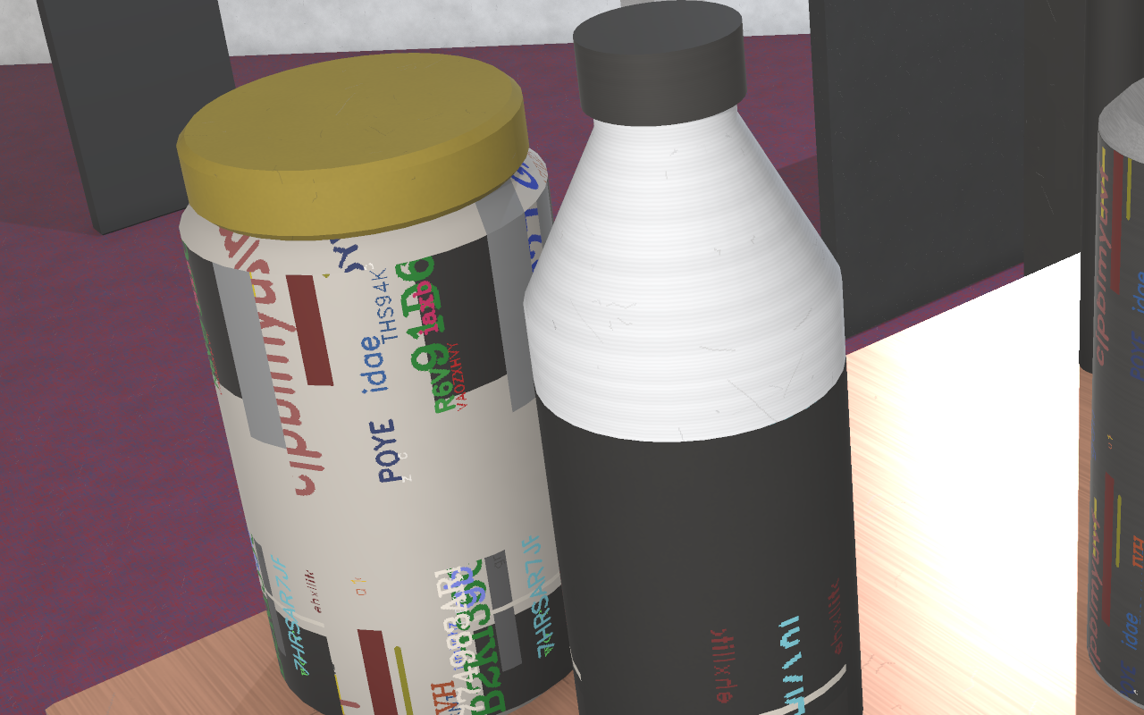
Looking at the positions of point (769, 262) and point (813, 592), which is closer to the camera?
point (769, 262)

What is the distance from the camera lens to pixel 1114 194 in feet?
1.16

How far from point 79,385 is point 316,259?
2.47 meters

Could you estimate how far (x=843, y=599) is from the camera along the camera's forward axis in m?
0.36

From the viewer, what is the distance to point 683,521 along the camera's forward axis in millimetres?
336

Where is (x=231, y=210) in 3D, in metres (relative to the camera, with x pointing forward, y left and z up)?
(0.366, 0.068, 0.029)

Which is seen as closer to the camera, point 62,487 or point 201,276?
point 201,276

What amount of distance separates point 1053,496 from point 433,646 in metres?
0.18

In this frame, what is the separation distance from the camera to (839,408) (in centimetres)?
34.5

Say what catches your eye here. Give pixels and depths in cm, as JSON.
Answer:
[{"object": "bottle", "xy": [693, 393], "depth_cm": 32.4}]

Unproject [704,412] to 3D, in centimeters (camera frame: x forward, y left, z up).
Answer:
(32.6, -2.4, -1.0)

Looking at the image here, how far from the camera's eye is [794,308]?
0.33 metres

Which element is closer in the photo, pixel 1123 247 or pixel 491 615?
pixel 1123 247

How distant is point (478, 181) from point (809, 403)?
3.28 inches

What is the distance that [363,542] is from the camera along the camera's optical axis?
39.1 centimetres

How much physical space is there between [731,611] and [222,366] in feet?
0.40

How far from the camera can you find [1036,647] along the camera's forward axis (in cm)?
42.4

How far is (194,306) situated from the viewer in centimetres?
294.2
